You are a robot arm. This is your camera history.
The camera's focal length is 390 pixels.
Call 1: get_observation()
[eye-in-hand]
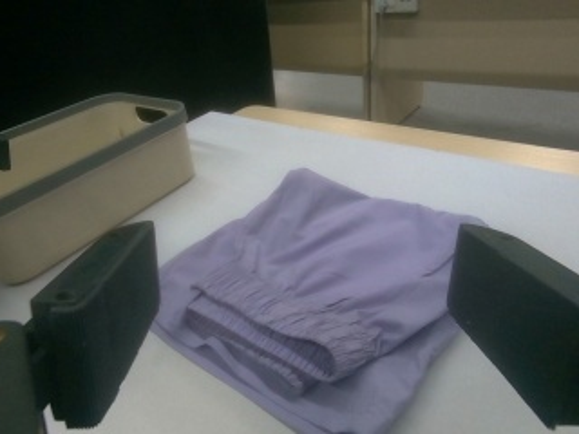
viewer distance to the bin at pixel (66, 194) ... 14.1 inches
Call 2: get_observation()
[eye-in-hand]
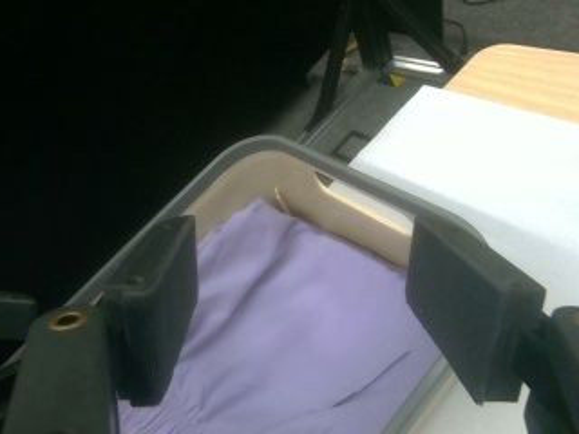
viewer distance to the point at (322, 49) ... 55.2 inches
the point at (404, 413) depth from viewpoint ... 5.8 inches
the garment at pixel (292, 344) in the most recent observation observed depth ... 10.1 inches
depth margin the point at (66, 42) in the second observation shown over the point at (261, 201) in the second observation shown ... 20.3 inches
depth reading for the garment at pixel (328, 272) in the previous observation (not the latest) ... 11.8 inches
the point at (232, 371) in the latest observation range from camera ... 10.0 inches
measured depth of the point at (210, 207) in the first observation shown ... 17.1 inches
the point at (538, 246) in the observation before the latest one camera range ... 12.9 inches
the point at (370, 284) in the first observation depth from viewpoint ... 11.4 inches
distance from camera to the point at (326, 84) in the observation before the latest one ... 110.6 inches
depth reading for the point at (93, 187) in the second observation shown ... 38.5 inches
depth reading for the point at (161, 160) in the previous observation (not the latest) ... 17.3 inches
